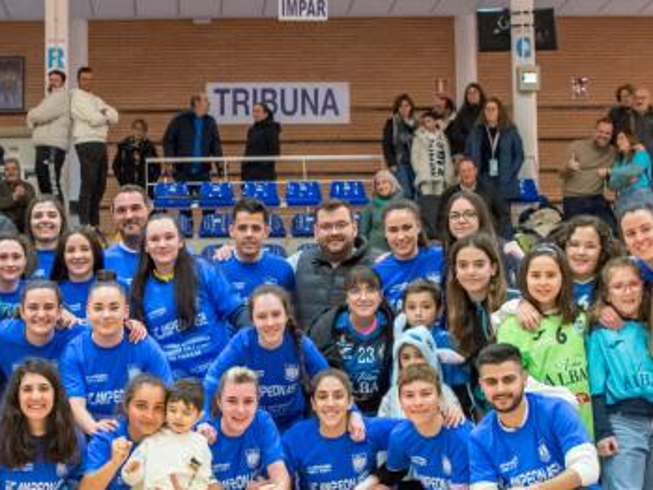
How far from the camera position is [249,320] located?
614cm

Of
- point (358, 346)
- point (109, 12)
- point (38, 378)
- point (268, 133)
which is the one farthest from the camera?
point (109, 12)

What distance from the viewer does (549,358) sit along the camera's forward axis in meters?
5.51

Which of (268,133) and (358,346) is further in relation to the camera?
(268,133)

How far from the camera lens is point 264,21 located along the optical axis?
21.2 metres

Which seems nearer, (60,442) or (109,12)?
(60,442)

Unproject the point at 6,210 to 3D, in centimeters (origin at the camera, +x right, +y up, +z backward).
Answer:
(-280, 31, -1161)

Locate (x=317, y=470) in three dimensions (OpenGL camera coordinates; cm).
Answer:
(-4, -96, -573)

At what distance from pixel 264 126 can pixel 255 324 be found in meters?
11.2

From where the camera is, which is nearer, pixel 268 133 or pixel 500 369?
pixel 500 369

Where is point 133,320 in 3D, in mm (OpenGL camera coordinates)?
(-838, -330, -5803)

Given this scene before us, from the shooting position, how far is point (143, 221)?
22.1 ft

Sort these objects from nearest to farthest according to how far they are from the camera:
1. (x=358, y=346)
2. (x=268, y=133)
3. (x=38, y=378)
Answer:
(x=38, y=378), (x=358, y=346), (x=268, y=133)

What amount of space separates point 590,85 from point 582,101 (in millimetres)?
287

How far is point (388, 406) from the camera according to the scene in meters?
5.91

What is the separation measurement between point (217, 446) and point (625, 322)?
1.74m

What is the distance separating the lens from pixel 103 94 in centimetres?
2084

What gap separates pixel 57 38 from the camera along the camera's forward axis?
1423cm

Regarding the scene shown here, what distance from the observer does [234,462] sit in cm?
559

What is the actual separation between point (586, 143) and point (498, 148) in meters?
0.90

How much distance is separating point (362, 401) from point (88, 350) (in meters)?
1.29

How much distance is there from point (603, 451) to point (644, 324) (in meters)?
0.56

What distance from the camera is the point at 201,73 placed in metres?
21.1
